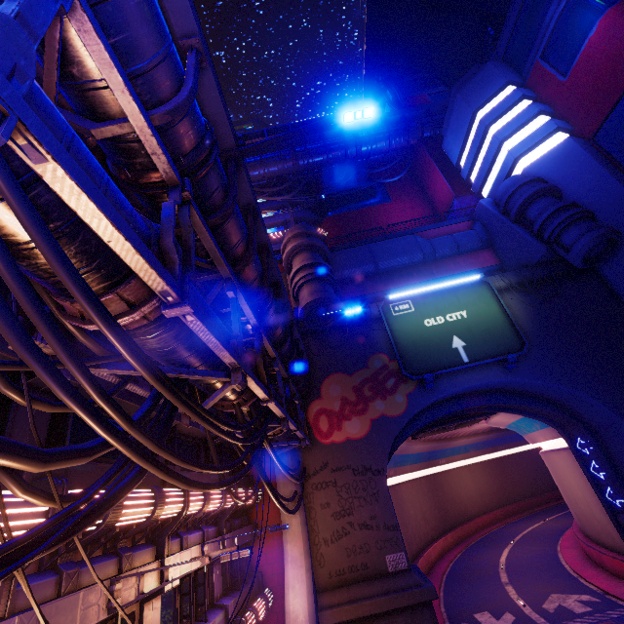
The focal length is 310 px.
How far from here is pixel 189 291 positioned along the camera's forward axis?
397cm

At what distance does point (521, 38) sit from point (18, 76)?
129ft

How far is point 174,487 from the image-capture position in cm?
999

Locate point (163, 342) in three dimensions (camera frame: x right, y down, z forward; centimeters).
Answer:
(-234, 48, 491)

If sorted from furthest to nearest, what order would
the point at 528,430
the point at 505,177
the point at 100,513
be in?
the point at 505,177 > the point at 528,430 > the point at 100,513

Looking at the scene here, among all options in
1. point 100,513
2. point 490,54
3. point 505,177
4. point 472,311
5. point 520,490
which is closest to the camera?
point 100,513

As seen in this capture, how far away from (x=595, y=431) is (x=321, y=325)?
57.9 feet

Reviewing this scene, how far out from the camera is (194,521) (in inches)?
475

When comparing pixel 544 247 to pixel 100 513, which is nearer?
pixel 100 513

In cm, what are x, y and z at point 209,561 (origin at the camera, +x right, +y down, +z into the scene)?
(-231, 558, 699)

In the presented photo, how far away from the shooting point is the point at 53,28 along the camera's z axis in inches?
132

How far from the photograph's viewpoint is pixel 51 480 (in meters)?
3.22

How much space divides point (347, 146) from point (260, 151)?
430 inches

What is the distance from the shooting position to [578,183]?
22.6m

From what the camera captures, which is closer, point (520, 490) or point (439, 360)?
point (439, 360)

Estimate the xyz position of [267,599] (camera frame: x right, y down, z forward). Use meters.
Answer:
(-2.15, 13.93, 15.13)

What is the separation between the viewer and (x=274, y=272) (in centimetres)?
1072

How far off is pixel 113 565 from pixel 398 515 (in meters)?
30.2

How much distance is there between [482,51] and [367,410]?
70.4 m

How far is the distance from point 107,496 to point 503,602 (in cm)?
2889

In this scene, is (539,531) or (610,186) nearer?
(610,186)

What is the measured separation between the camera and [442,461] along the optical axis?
146 feet

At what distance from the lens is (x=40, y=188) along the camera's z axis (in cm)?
266
